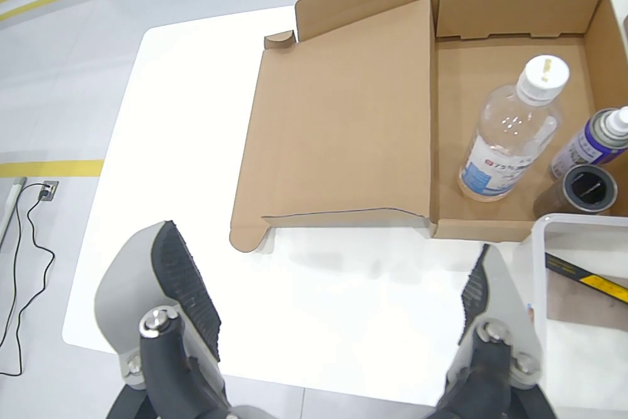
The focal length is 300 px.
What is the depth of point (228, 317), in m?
0.402
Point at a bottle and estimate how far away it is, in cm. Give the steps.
Pixel: (513, 139)
Opposite edges: (482, 111), (548, 144)
Apparent size = √((548 - 482)² + (144 - 111)²) = 74 px
Actual size ≈ 6.3 cm
Depth = focal length · actual size / apparent size = 300 · 6.3 / 74 = 25.5 cm
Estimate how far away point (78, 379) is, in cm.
123.8
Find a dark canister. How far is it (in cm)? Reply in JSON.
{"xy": [589, 191], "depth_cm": 29.5}
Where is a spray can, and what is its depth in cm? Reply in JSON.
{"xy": [595, 142], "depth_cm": 27.7}
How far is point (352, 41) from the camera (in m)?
0.422
